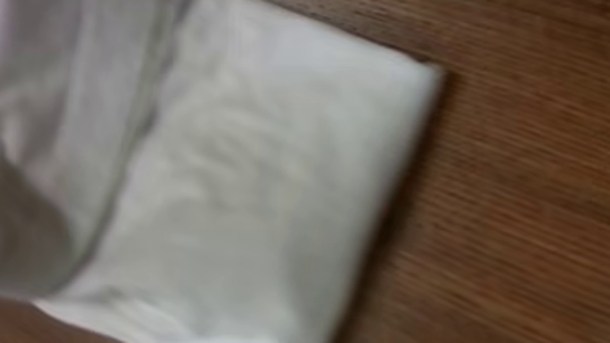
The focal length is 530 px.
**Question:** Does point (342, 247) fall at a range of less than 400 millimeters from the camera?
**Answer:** Yes.

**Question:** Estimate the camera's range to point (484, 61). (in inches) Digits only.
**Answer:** 6.9

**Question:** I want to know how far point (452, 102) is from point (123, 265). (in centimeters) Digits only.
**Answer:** 17.5

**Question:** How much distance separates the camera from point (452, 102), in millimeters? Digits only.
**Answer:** 182

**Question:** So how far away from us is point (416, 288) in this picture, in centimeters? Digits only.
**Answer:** 19.6

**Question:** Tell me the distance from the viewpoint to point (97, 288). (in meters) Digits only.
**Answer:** 0.274

